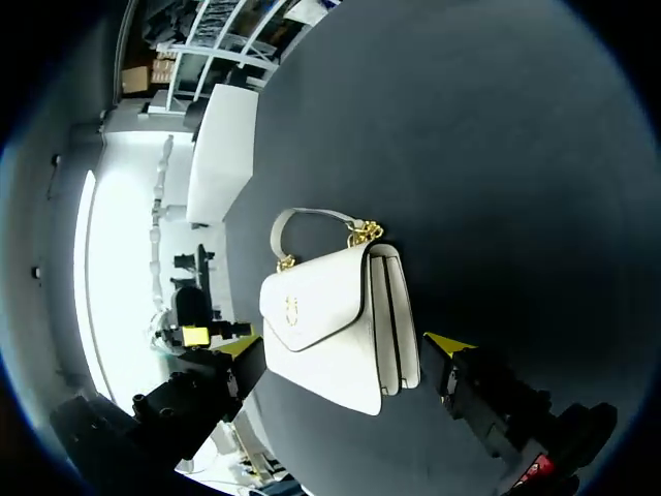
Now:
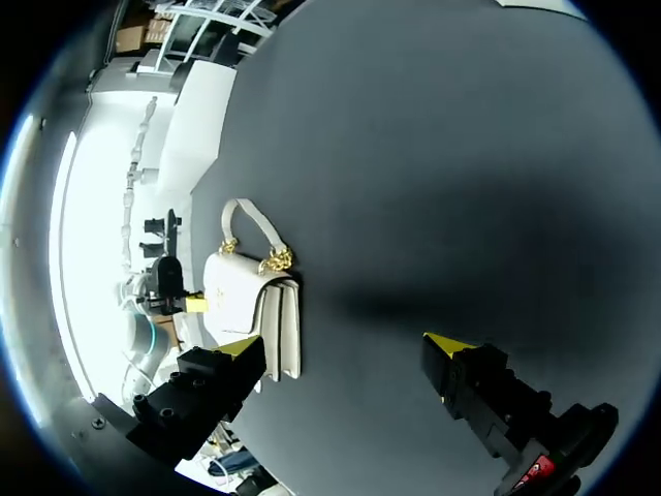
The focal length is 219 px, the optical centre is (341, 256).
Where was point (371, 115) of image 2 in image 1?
[428, 97]
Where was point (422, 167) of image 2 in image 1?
[495, 133]
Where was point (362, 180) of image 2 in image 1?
[437, 155]
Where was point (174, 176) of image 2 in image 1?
[204, 202]
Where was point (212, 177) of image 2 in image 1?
[247, 198]
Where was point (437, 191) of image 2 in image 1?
[514, 152]
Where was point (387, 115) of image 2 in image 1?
[445, 94]
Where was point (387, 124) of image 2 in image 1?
[448, 102]
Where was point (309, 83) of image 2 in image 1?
[348, 82]
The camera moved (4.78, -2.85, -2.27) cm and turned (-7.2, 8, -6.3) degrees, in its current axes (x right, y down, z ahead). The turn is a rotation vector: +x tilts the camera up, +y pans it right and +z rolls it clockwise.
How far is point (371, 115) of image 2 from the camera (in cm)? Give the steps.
Same point in image 1: (428, 97)
Lens distortion: too large to triangulate
Estimated depth ≈ 15.8 cm
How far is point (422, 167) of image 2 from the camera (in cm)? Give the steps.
Same point in image 1: (495, 133)
Lens distortion: too large to triangulate
Estimated depth ≈ 13.6 cm
